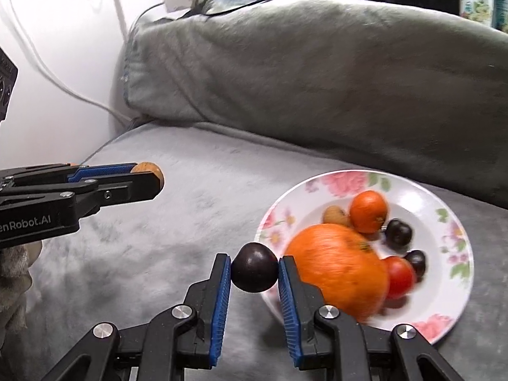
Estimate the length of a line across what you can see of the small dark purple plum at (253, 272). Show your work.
Physical span ≈ 2.4 cm
Edge pixels: (242, 290), (269, 249)
Apparent span = √((269 - 242)² + (290 - 249)²) = 49 px
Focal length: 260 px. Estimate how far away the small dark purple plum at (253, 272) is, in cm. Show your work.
Depth = focal length · physical span / apparent span = 260 · 2.4 / 49 = 12.7 cm
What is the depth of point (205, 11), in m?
0.302
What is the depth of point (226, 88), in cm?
34.7
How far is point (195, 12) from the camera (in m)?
0.333
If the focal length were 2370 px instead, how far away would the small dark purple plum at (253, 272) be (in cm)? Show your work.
Depth = focal length · physical span / apparent span = 2370 · 2.4 / 49 = 116.1 cm
